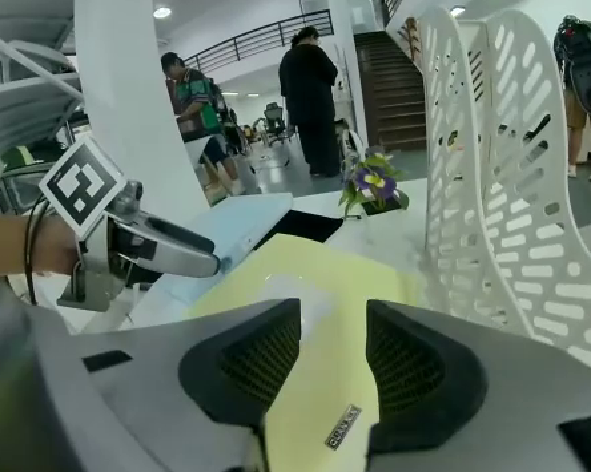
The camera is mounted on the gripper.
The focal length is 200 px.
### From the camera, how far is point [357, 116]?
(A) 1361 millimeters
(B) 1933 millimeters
(B)

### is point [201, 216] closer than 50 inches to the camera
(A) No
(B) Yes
(B)

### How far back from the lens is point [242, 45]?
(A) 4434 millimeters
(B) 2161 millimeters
(A)

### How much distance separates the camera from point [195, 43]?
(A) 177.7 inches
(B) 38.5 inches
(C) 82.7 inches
(A)

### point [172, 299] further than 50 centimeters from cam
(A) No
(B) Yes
(A)

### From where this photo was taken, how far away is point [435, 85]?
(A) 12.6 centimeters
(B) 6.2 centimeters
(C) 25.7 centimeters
(A)

